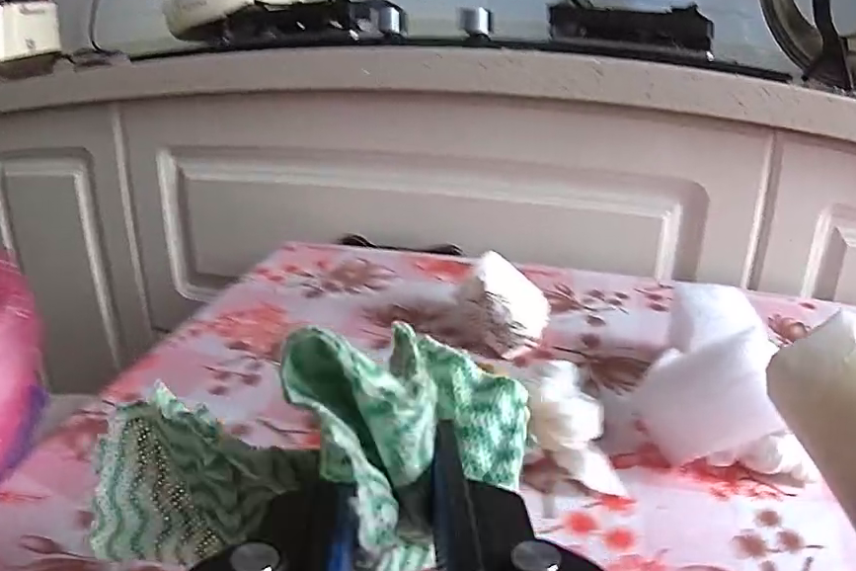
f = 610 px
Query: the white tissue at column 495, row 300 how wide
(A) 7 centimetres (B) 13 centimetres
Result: (A) 7 centimetres
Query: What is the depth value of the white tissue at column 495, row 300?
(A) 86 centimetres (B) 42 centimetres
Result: (B) 42 centimetres
